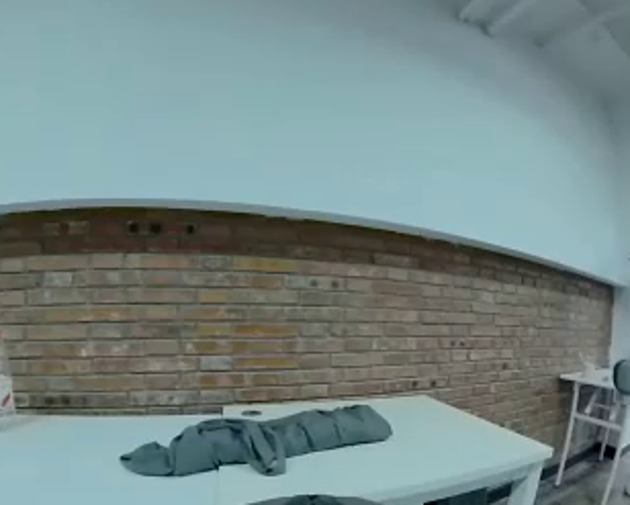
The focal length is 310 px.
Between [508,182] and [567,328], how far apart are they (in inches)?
43.18

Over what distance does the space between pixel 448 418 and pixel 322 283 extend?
657 mm

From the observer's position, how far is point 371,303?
3.995 ft

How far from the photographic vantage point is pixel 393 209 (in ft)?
3.83

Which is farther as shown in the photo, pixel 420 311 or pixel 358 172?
pixel 420 311

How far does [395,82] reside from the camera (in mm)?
1299

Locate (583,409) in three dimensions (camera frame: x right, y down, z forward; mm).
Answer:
(1934, 955, 1572)

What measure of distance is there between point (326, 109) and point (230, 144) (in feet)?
1.25

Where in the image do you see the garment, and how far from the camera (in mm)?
[258, 438], 523 mm

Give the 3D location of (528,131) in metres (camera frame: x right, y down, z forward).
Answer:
(1.176, -0.745, 1.594)

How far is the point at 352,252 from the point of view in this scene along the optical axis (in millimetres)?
1235

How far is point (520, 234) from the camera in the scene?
1.41 metres

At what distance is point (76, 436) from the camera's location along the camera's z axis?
591mm

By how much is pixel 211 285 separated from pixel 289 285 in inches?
10.97

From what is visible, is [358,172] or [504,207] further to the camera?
[504,207]

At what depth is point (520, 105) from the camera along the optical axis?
1615 mm

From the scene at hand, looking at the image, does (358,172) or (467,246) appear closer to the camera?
(358,172)

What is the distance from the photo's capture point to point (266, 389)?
3.328ft
